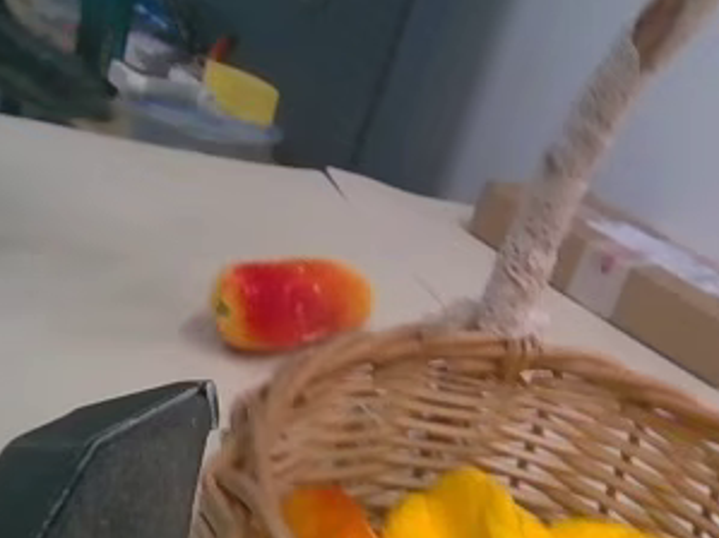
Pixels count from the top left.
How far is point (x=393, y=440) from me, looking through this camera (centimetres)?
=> approximately 30.9cm
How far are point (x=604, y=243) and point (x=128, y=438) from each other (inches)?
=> approximately 28.3in
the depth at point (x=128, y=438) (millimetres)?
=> approximately 80mm
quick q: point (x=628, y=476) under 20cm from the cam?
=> no
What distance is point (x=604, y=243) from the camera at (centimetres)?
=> approximately 76.3cm
